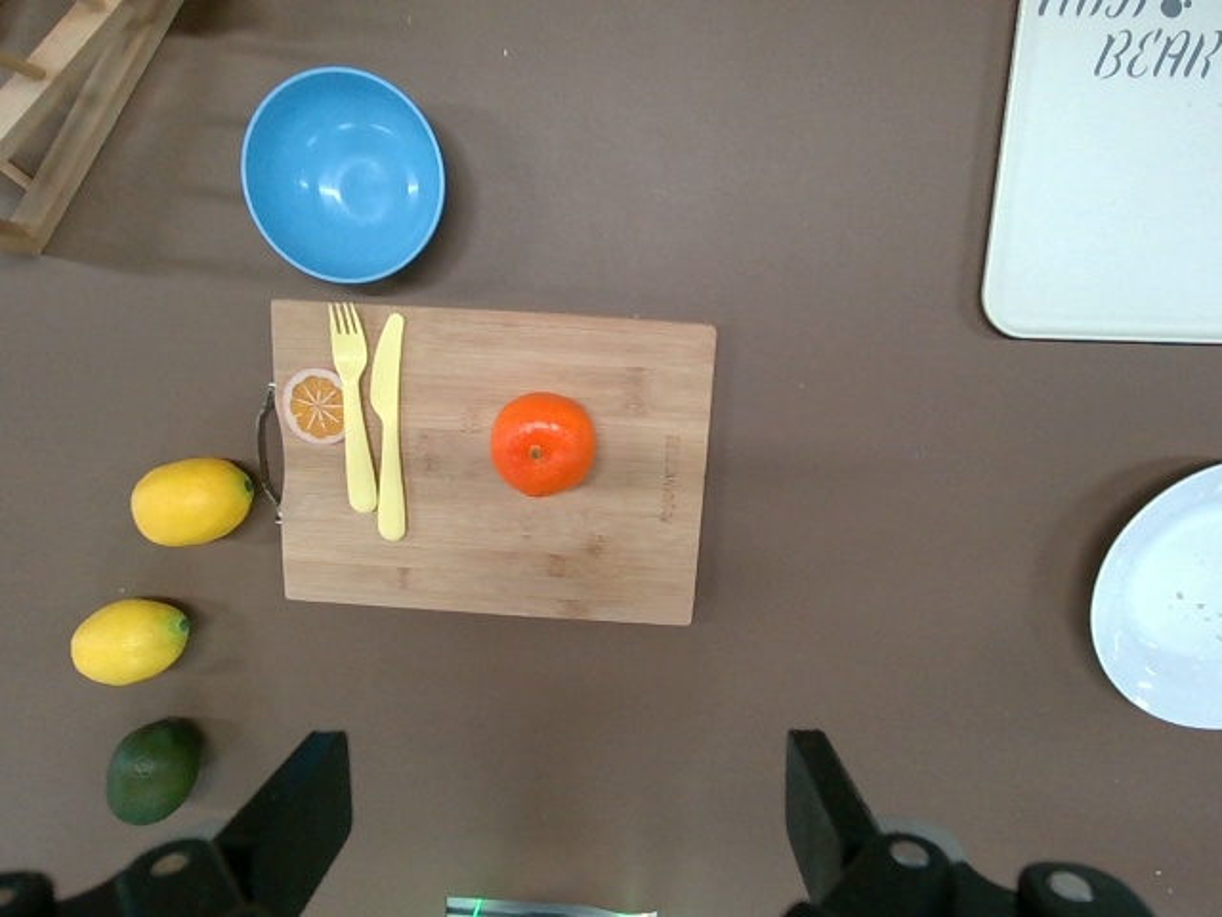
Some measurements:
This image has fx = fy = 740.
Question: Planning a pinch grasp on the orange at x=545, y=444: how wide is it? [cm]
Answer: 7.3 cm.

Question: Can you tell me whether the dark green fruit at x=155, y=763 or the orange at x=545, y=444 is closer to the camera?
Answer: The orange.

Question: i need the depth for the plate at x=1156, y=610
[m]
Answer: 0.591 m.

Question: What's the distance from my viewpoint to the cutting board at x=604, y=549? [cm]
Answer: 58.0 cm.

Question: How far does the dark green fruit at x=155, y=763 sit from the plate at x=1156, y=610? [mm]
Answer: 810 mm.

